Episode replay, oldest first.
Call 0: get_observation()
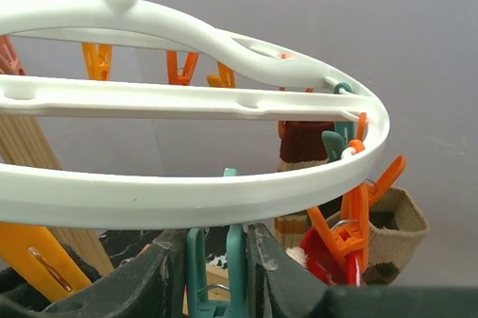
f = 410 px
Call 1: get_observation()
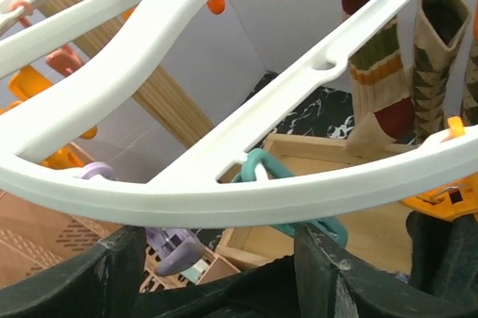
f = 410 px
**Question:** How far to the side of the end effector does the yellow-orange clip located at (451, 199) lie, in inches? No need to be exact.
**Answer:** The horizontal offset in the image from the tool tip to the yellow-orange clip located at (451, 199) is 4 inches right.

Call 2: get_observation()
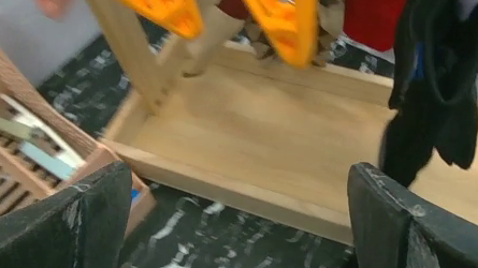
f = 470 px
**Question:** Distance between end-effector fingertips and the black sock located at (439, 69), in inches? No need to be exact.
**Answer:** The gap between the jaw tips and the black sock located at (439, 69) is about 7 inches.

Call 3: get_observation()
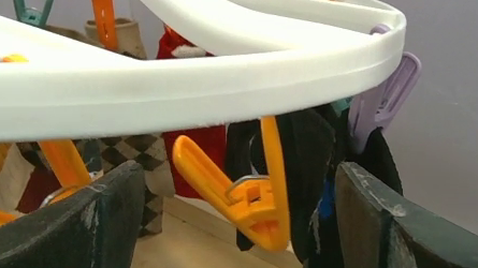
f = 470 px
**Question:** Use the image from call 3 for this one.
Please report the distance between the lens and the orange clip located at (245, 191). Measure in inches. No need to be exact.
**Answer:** Measured from the camera, the orange clip located at (245, 191) is 7 inches away.

